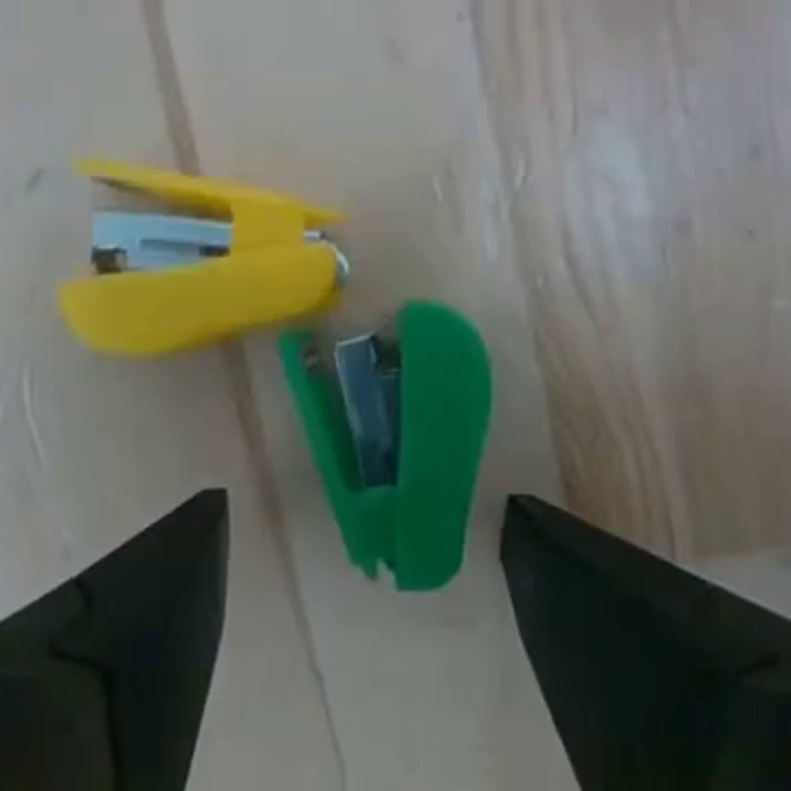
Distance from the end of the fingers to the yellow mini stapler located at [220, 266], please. about 44mm
